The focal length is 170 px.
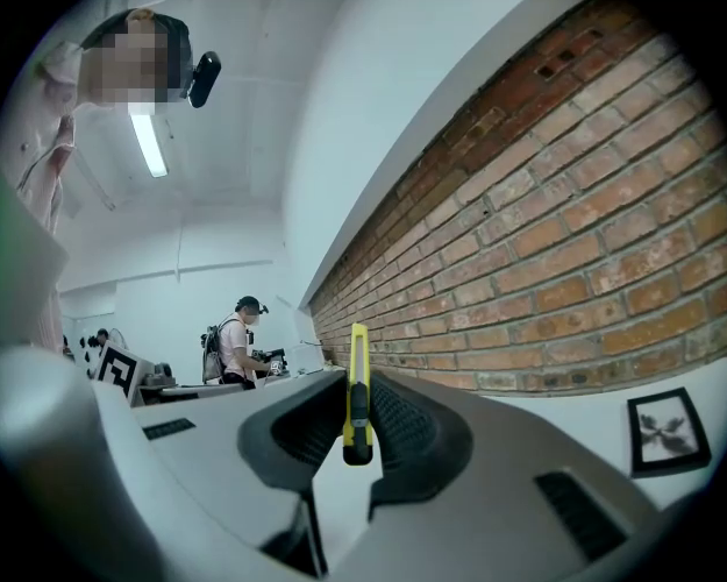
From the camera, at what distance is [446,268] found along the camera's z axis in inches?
18.22

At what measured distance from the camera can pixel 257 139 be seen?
135.2cm

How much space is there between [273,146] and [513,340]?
2.510 metres

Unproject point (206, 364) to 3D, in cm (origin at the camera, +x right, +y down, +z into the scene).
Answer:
(-104.9, 50.1, 89.1)

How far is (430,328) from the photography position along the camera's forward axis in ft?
1.747

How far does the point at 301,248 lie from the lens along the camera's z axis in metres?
1.363

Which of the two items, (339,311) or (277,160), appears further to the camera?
(277,160)

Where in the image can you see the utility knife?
(356,395)

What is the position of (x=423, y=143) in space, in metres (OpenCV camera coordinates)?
(0.165, -0.400, 0.377)

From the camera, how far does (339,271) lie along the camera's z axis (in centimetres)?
112.7

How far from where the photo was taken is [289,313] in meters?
2.033

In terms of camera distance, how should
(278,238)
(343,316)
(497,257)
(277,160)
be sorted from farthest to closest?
(278,238)
(277,160)
(343,316)
(497,257)

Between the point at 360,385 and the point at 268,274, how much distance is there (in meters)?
2.327

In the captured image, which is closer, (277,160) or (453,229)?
(453,229)

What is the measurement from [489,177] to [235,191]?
2.888 m

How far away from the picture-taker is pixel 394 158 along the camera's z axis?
416mm

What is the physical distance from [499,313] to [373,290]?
53.0 centimetres

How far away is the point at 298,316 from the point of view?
2025 mm
